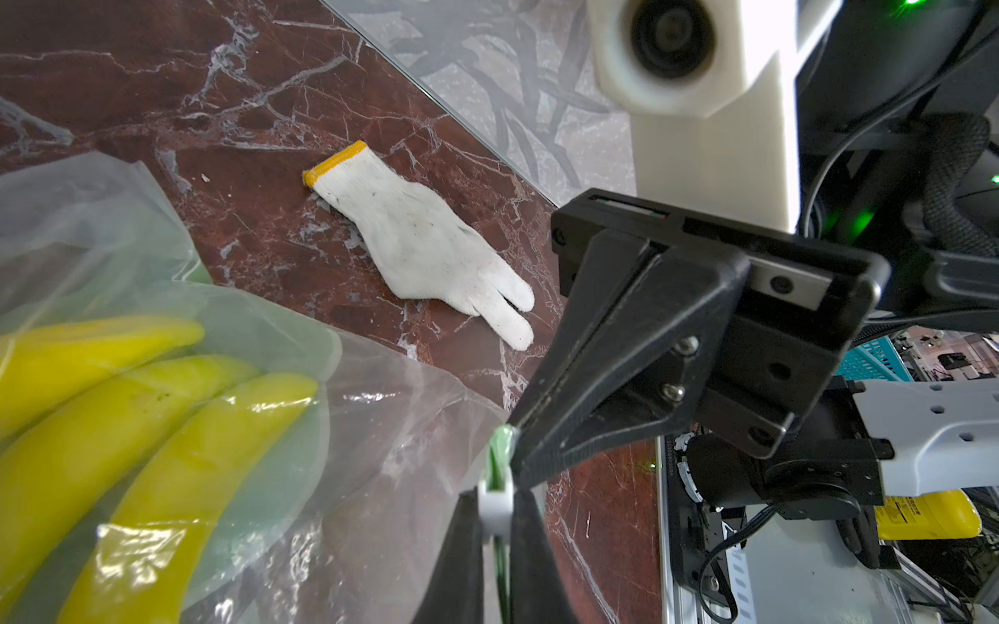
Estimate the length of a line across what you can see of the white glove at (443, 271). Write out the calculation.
True size ≈ 21.0 cm
Edges: (330, 158), (522, 349)
Size in the image = √((522 - 330)² + (349 - 158)²) = 271 px
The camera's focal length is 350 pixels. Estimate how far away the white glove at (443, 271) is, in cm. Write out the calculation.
Distance from the camera = focal length × true size / size in the image = 350 × 21.0 / 271 = 27.1 cm
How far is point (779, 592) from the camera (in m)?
0.368
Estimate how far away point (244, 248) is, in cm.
21.5
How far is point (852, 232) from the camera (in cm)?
16.0
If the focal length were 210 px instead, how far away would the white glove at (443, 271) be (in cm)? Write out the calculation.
Distance from the camera = focal length × true size / size in the image = 210 × 21.0 / 271 = 16.3 cm
